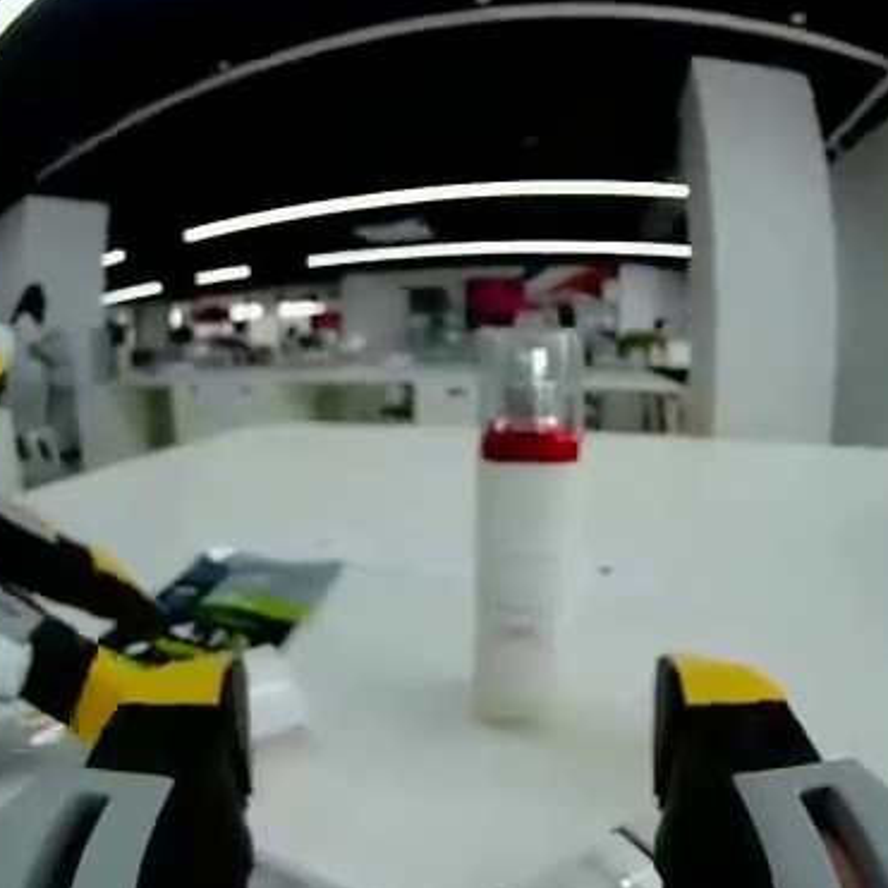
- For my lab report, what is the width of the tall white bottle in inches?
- 1.4 inches.
